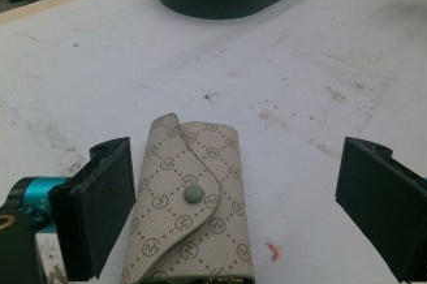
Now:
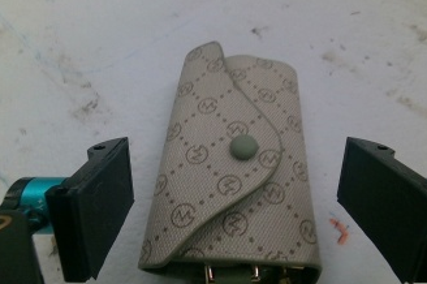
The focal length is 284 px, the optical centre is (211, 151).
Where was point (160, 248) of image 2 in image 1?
[135, 272]
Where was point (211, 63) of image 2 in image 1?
[170, 130]
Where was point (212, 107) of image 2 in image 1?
[171, 165]
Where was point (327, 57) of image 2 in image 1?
[263, 116]
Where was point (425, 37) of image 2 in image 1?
[336, 95]
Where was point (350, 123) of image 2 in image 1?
[281, 167]
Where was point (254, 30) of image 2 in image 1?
[206, 96]
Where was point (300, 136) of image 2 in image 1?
[238, 181]
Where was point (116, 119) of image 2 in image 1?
hidden
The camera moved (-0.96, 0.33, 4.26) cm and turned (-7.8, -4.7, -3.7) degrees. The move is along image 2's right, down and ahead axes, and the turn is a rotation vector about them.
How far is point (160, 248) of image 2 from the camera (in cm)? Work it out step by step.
Same point in image 1: (135, 272)
Lens distortion: small
Without the rotation = (135, 272) rotated by (7.8, 4.7, 3.7) degrees = (156, 223)
Disparity in y = 223 - 248 = -25 px
Pixels from centre = 223 - 151 = 72 px
Depth = (focal length * move down - pixels from centre * move ahead) / disparity = (284 * 0.33 - 72 * 4.26) / (-25) = (93.72 - 306.72) / (-25) = -213 / (-25) = 8.5 cm
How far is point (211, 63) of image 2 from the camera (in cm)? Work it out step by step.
Same point in image 1: (170, 130)
Lens distortion: small
Without the rotation = (170, 130) rotated by (7.8, 4.7, 3.7) degrees = (196, 89)
Disparity in y = 89 - 63 = 26 px
Pixels from centre = 89 - 151 = -62 px
Depth = (focal length * move down - pixels from centre * move ahead) / disparity = (284 * 0.33 - (-62) * 4.26) / 26 = (93.72 - (-264.12)) / 26 = 357.84 / 26 = 13.8 cm
